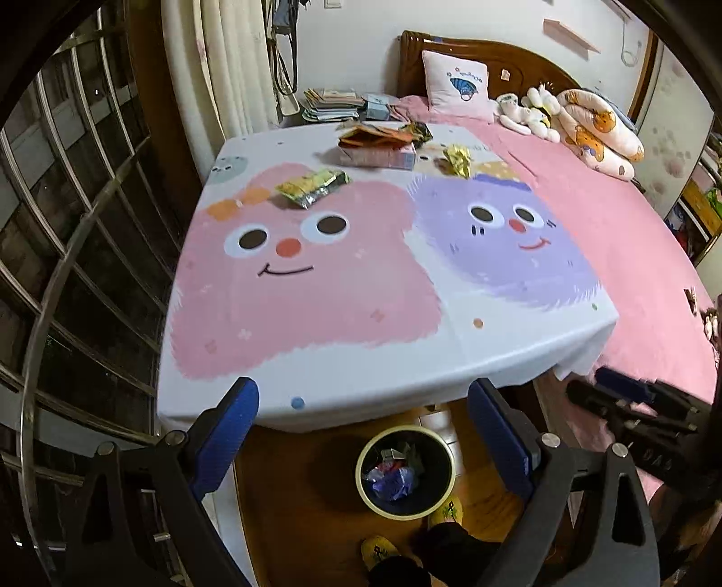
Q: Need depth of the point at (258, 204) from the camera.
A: 404 millimetres
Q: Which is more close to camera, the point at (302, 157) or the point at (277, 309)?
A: the point at (277, 309)
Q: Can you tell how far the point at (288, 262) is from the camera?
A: 339 millimetres
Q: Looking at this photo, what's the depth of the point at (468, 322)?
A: 301 millimetres
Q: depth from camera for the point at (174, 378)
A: 248 millimetres
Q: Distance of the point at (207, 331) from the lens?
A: 282 millimetres
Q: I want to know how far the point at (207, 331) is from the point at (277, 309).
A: 87 millimetres
